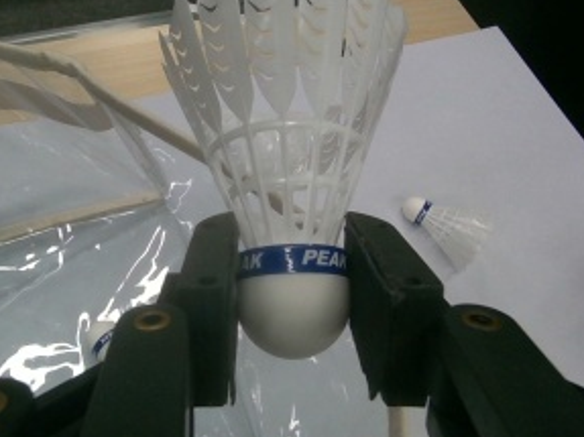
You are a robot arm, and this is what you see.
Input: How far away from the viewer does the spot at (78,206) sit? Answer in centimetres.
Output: 34.9cm
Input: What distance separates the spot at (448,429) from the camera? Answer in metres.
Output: 0.072m
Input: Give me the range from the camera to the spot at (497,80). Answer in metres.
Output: 0.604m
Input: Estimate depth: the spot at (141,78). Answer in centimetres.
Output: 43.8cm
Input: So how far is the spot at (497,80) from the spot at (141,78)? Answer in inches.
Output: 17.8in
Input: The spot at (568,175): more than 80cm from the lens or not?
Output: no
